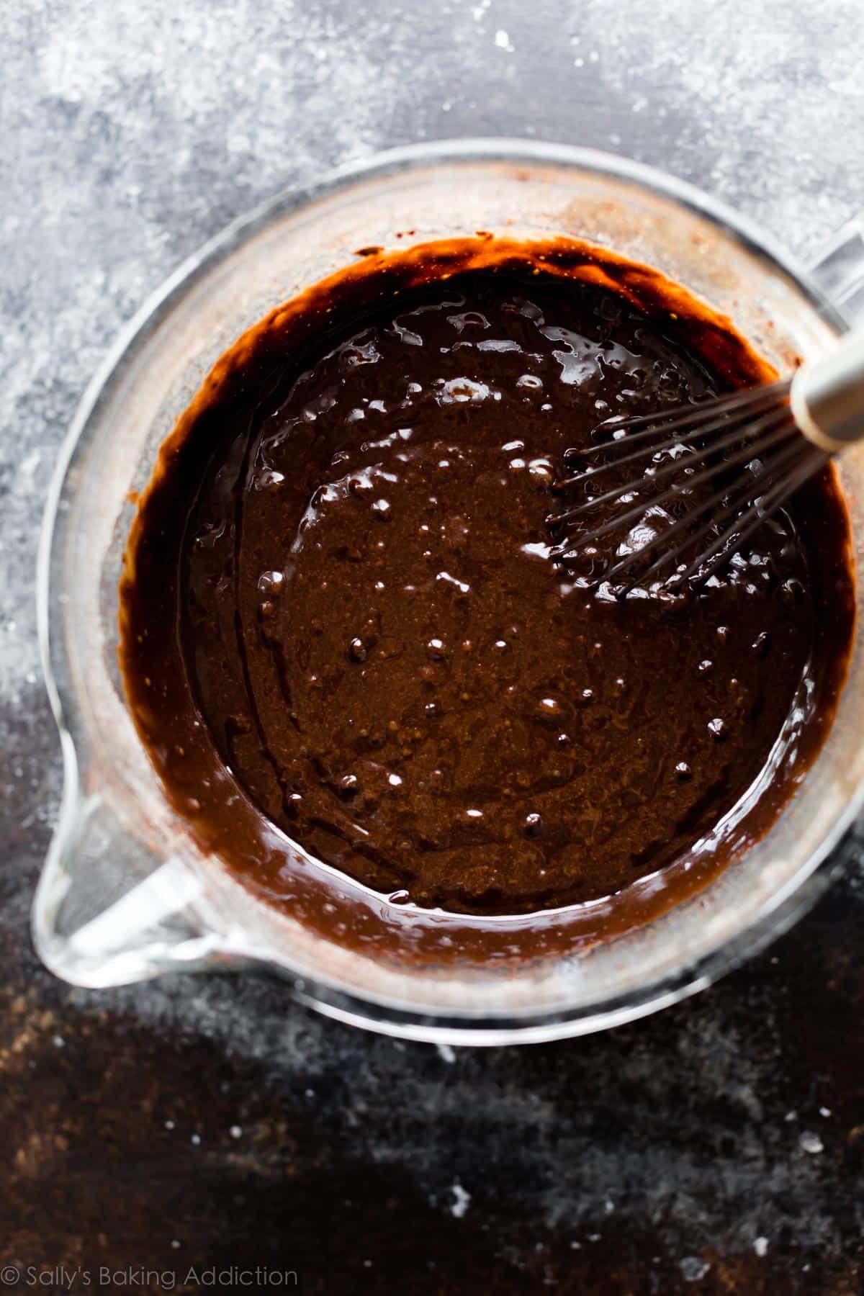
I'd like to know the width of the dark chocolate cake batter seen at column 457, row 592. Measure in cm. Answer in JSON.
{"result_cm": 17.0}

